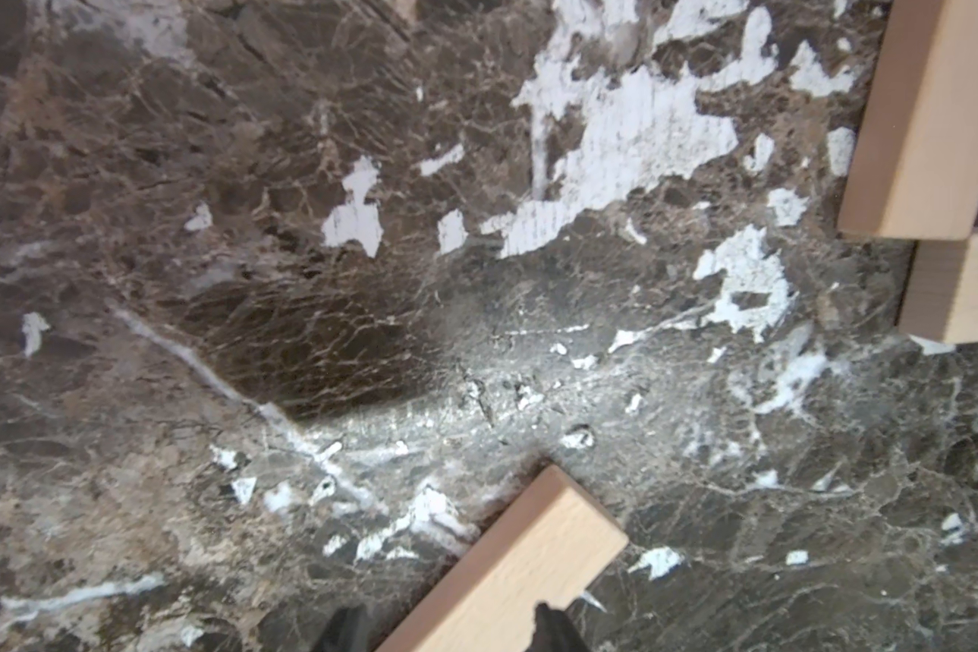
1. Is the block at pixel <555, 537> less than 10 centimeters away from the gripper tips or not? Return JSON.
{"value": true}
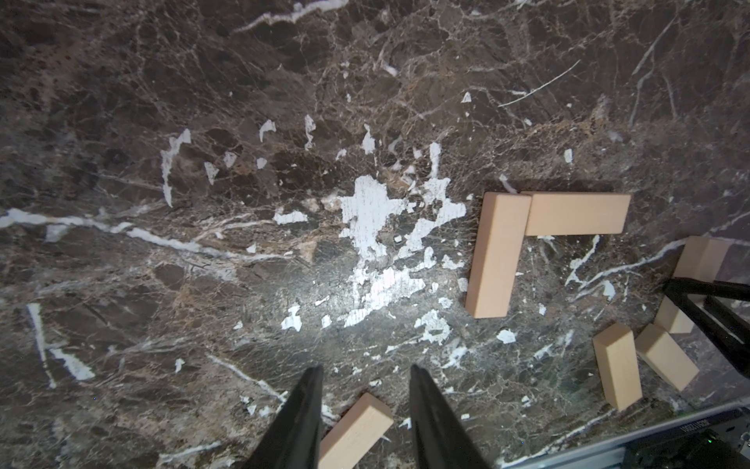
2. Is the block at pixel <504, 215> less than 30 centimeters away from the gripper tips or not? Return JSON.
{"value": true}
